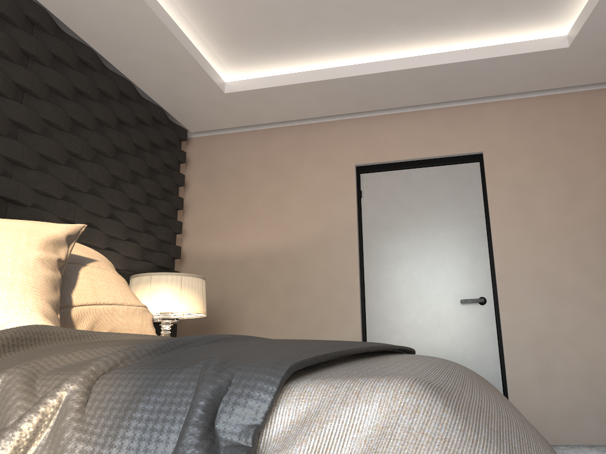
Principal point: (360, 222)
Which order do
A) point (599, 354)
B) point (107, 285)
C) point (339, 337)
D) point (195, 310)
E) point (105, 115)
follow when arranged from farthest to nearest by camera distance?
1. point (339, 337)
2. point (599, 354)
3. point (105, 115)
4. point (195, 310)
5. point (107, 285)

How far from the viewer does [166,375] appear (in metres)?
0.55

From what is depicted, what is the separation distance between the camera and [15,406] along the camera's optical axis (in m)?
0.53

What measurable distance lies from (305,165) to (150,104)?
4.07 ft

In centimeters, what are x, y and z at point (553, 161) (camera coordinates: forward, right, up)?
(386, 143, 45)

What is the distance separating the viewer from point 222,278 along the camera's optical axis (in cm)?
414

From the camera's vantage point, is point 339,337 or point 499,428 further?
point 339,337

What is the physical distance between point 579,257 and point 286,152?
2391 millimetres

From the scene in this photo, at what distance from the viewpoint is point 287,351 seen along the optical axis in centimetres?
63

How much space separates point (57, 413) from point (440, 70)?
3.43 meters

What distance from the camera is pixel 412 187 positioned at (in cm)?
408

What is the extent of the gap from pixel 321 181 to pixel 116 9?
1.87m

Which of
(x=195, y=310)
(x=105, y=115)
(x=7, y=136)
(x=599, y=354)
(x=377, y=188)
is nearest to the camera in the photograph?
(x=7, y=136)

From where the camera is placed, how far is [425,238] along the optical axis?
3957mm

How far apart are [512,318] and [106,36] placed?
3.18 meters

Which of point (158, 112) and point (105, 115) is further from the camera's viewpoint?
point (158, 112)

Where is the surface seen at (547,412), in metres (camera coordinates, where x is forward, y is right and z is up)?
(3.46, 1.24, -1.27)

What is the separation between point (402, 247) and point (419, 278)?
0.90 feet

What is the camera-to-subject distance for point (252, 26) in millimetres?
3347

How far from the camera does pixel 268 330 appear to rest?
13.0 ft

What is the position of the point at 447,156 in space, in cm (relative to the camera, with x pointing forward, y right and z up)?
(407, 68, 51)

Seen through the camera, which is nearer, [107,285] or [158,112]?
[107,285]

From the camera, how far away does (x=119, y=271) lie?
10.9ft
